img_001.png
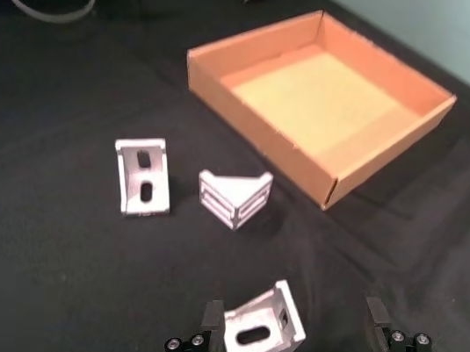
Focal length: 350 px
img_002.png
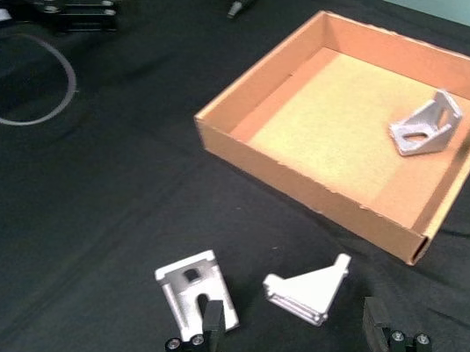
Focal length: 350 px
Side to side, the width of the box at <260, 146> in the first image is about 8.2 inches.
